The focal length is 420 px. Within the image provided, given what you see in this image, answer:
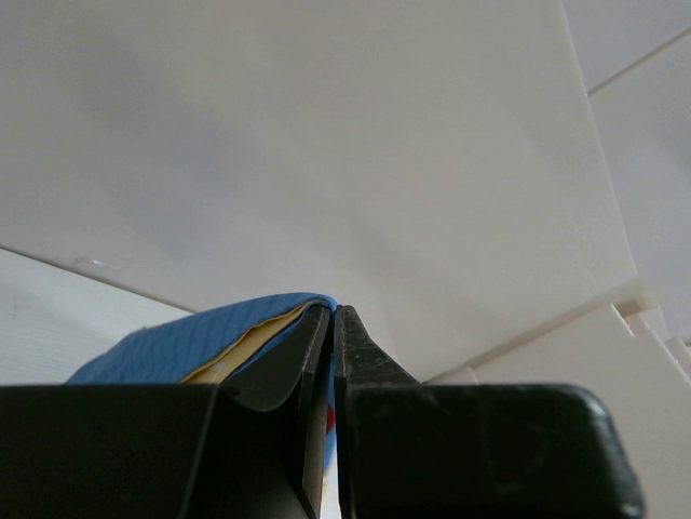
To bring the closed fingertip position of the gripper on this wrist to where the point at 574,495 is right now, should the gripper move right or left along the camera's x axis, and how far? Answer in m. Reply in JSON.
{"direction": "right", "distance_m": 0.022}

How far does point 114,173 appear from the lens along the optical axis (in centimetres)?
39.4

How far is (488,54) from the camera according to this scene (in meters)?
0.383

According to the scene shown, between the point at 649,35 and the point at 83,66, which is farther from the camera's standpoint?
the point at 649,35

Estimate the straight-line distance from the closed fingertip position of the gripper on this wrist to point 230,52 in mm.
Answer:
266

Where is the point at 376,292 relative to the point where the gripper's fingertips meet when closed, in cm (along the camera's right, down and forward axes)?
(4.9, 2.5, 51.3)

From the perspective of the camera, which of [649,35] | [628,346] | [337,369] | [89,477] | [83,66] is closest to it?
[89,477]

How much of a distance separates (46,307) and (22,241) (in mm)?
73

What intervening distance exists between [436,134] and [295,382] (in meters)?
0.409

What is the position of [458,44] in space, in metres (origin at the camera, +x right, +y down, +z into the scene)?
(0.097, -0.195, 0.370)

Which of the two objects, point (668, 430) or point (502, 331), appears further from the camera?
point (502, 331)

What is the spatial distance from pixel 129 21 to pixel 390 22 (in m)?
0.194

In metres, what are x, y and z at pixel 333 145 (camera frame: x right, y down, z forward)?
(-0.015, -0.120, 0.421)

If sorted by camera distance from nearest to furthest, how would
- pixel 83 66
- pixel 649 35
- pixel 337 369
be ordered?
1. pixel 337 369
2. pixel 83 66
3. pixel 649 35

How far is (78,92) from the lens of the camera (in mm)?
325

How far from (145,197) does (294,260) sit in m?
0.197

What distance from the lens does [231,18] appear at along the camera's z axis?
1.001 feet

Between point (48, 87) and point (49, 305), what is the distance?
0.791 ft

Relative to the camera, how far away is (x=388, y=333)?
0.782 metres

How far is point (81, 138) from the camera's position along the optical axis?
1.176 ft

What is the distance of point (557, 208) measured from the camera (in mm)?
596

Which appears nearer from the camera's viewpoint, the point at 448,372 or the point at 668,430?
the point at 668,430

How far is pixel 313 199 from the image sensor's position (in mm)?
475

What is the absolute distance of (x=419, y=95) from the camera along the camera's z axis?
0.400 meters

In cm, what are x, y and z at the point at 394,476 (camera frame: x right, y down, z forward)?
(0.3, 1.5, 3.0)

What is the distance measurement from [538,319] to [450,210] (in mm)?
474

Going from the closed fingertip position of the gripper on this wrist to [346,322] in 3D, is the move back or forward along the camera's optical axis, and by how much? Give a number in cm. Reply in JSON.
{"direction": "back", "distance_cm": 3.0}
